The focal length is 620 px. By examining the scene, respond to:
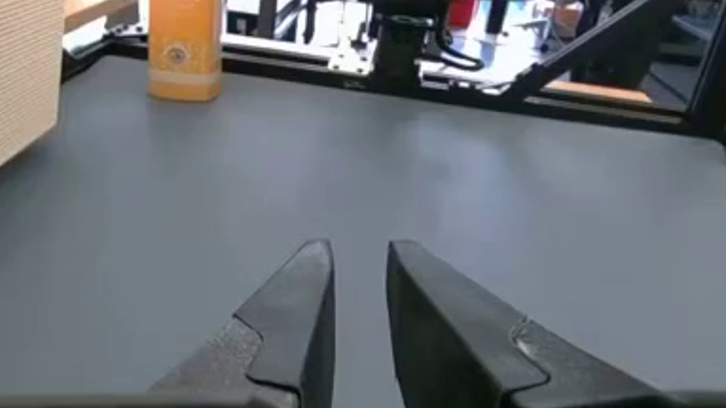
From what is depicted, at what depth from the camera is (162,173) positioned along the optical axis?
51.0cm

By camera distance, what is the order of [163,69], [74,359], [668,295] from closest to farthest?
[74,359] < [668,295] < [163,69]

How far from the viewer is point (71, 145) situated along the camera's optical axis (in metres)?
0.535

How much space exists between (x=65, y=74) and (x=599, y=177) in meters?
0.586

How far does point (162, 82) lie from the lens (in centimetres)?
65.3

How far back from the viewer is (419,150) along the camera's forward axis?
61.8 centimetres

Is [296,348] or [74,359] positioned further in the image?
[74,359]

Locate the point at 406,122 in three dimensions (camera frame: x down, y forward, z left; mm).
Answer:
(-91, 685, -46)

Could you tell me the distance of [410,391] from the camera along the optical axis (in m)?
0.095

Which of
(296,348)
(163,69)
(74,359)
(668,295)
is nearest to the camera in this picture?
(296,348)

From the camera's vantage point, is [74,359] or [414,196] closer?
[74,359]

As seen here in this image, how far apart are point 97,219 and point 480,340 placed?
41.9 centimetres

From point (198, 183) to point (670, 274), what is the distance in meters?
0.368

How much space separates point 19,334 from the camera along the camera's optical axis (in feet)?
1.067

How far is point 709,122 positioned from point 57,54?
0.710 m

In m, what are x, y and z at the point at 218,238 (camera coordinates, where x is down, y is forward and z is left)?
(0.024, 0.436, 0.104)

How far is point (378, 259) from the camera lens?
440 mm

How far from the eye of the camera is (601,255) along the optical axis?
1.594ft

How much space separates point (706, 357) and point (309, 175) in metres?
0.314

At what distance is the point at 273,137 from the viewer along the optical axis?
60.3cm

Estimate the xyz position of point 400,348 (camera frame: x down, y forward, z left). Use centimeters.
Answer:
(2.2, 9.8, -0.6)

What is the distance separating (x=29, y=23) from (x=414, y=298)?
16.79 inches

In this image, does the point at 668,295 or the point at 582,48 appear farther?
the point at 582,48
